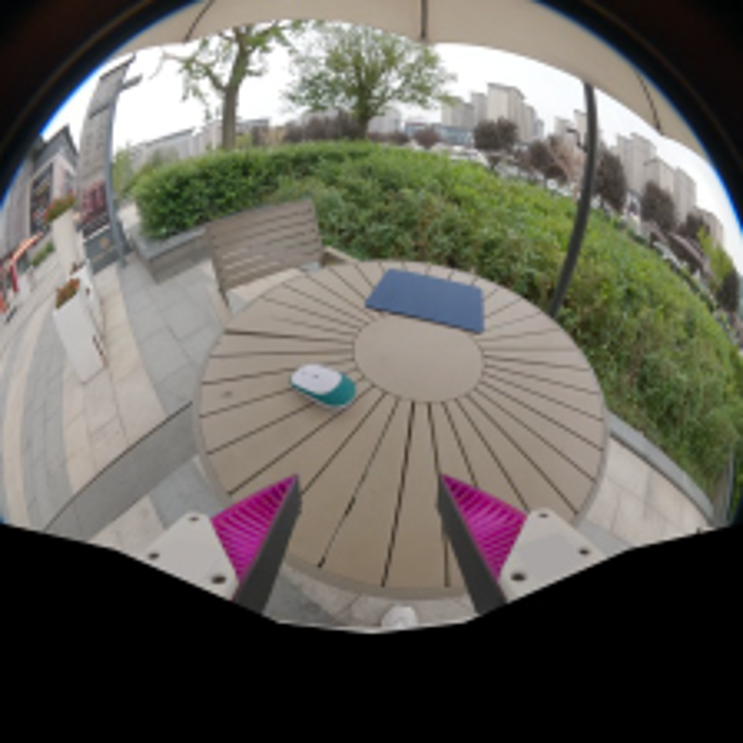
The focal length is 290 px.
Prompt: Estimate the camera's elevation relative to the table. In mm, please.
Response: Roughly 331 millimetres

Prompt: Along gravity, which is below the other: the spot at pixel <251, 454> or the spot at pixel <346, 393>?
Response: The spot at pixel <251, 454>

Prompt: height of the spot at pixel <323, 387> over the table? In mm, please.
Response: Roughly 34 millimetres

